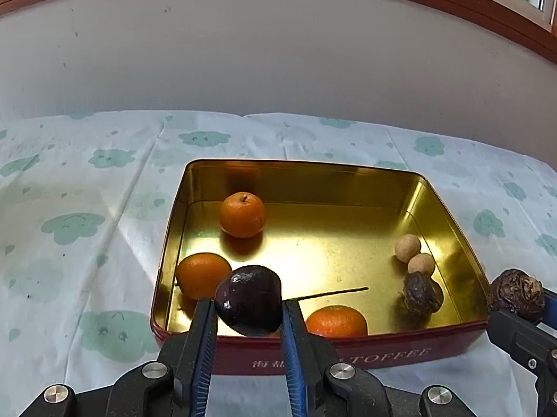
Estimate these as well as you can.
**Question:** Give me the depth of the dark wrinkled fruit near 249,301.
a) 5.9 cm
b) 11.2 cm
**Answer:** b

**Question:** Teleop here, how wide is the dark wrinkled fruit near 249,301 so I can set the jaws, in centimeters?
**Answer:** 2.4 cm

